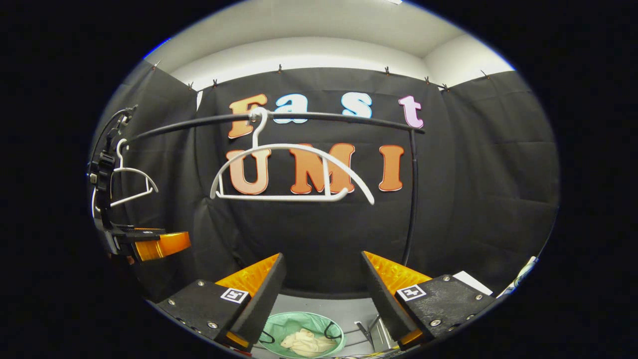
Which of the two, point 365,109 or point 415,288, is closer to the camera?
point 415,288

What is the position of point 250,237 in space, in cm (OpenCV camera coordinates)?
(-46.7, 41.5, 94.9)

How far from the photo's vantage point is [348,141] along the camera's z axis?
93.1cm

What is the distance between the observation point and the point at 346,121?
13.84 inches

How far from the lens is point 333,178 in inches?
36.53

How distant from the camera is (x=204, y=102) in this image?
913mm

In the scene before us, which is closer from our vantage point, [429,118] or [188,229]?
[188,229]

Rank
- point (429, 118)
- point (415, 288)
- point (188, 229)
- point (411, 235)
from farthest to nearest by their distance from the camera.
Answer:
point (429, 118), point (188, 229), point (411, 235), point (415, 288)

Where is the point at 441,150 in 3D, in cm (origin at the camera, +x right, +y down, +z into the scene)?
(91.5, -28.3, 91.9)

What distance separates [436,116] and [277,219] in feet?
4.753

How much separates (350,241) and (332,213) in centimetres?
23.6

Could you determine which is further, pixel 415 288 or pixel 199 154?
pixel 199 154

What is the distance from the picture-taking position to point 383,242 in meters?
0.919

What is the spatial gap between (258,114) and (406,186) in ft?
3.197

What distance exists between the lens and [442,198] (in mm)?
945

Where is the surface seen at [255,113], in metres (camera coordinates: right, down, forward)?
(-0.133, -0.163, 0.282)

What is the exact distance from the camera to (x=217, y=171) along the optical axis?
3.143ft

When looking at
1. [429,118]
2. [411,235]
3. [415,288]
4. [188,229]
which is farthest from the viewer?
[429,118]

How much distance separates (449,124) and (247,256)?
76.94 inches

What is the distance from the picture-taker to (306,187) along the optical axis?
934 millimetres

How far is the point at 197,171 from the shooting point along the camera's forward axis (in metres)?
0.904

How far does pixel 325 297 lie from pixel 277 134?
1.391 metres

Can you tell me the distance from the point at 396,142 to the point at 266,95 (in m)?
0.973
